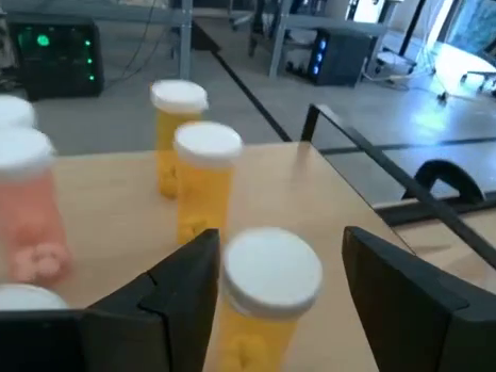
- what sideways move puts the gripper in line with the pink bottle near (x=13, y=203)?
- Maybe 9.0 cm to the left.
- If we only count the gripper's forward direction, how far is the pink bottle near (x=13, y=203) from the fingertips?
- 0.9 cm forward.
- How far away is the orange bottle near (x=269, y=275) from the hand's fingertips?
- Looks like 2.4 cm.
